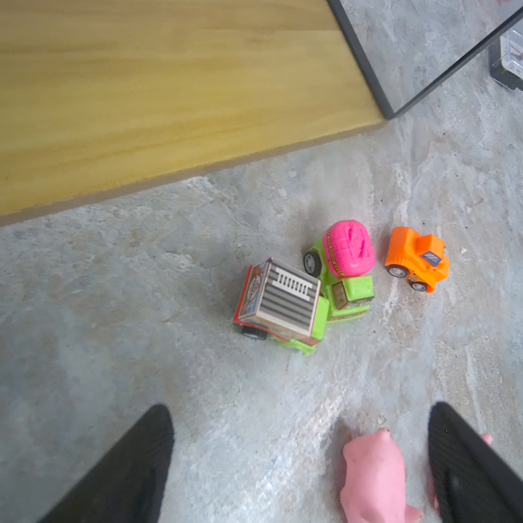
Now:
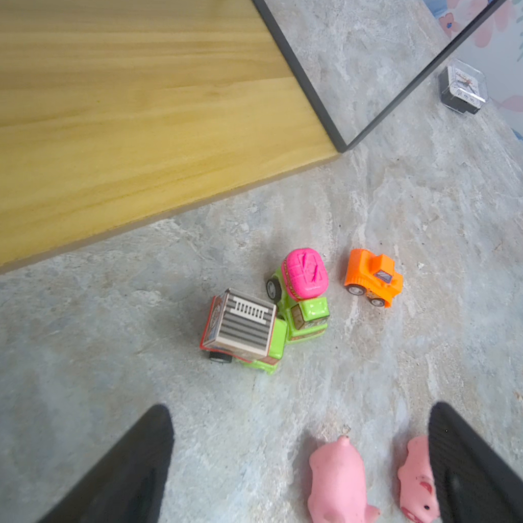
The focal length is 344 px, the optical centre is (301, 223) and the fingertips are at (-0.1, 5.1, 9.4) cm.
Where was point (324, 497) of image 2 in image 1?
[361, 494]
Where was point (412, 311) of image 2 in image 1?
[453, 299]
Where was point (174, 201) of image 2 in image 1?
[209, 156]
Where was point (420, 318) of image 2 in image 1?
[461, 307]
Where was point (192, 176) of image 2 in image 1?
[229, 130]
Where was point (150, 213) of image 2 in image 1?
[183, 168]
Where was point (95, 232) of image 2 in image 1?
[123, 184]
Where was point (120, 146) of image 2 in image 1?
[152, 89]
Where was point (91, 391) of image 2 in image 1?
[115, 360]
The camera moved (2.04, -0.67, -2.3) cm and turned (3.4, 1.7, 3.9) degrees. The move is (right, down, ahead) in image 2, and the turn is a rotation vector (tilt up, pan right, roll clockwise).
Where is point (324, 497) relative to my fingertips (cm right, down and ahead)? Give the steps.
Same point in image 1: (361, 494)
Lens distortion: small
Without the rotation = (361, 494) rotated by (-3.4, -1.7, -3.9) degrees = (373, 522)
Parallax in x = 373 − 324 = 49 px
Pixels from centre = 373 − 301 = 72 px
Depth = (focal length × move right − pixels from centre × move ahead) / parallax = (344 × 2.04 − 72 × (-2.3)) / 49 = (701.76 − (-165.6)) / 49 = 867.36 / 49 = 17.7 cm
Right of the camera ≈ 1.2 cm
Down from the camera ≈ 13.2 cm
Offset = (right, down, depth) − fingertips = (1.2, 13.2, 17.7) − (-0.1, 5.1, 9.4) = (1.3, 8.1, 8.3) cm
Between the fingers? no
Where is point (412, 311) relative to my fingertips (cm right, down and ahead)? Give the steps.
Same point in image 1: (453, 299)
Lens distortion: small
Without the rotation = (453, 299) rotated by (-3.4, -1.7, -3.9) degrees = (448, 309)
Parallax in x = 448 − 412 = 36 px
Pixels from centre = 448 − 301 = 147 px
Depth = (focal length × move right − pixels from centre × move ahead) / parallax = (344 × 2.04 − 147 × (-2.3)) / 36 = (701.76 − (-338.1)) / 36 = 1039.86 / 36 = 28.9 cm
Right of the camera ≈ 9.4 cm
Down from the camera ≈ 6.9 cm
Offset = (right, down, depth) − fingertips = (9.4, 6.9, 28.9) − (-0.1, 5.1, 9.4) = (9.5, 1.8, 19.5) cm
Between the fingers? no
